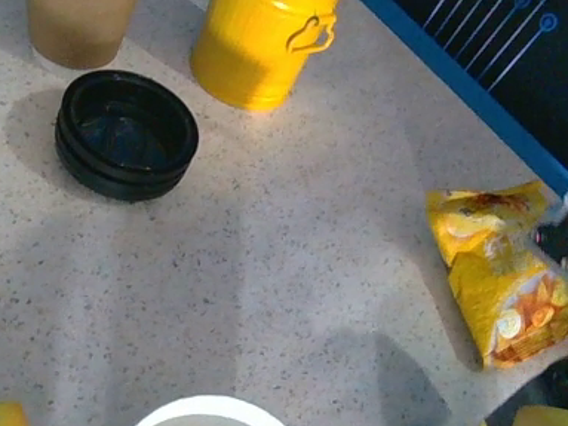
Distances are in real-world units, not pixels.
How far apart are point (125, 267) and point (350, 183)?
0.675 ft

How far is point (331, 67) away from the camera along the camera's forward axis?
1.859 ft

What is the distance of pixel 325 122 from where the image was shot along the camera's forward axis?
51.2 cm

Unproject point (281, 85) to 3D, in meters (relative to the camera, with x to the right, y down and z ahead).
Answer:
(-0.003, -0.103, 0.471)

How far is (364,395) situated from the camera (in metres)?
0.36

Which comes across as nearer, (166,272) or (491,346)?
(166,272)

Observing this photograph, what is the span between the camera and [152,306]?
343 millimetres

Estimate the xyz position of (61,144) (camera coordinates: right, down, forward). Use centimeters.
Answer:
(-13.7, -4.2, 35.0)

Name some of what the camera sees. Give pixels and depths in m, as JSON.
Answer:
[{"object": "chip bag", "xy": [510, 278], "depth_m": 0.413}]

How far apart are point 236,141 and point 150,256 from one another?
13.2 cm

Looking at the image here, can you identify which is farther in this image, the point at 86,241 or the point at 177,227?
the point at 177,227

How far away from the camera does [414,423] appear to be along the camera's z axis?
1.193ft

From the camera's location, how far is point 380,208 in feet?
1.55

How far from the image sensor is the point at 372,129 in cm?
53.2

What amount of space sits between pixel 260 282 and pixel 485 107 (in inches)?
15.30

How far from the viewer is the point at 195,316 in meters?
0.35

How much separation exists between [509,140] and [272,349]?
1.312 ft

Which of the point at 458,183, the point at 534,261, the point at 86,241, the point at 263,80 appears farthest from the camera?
the point at 458,183
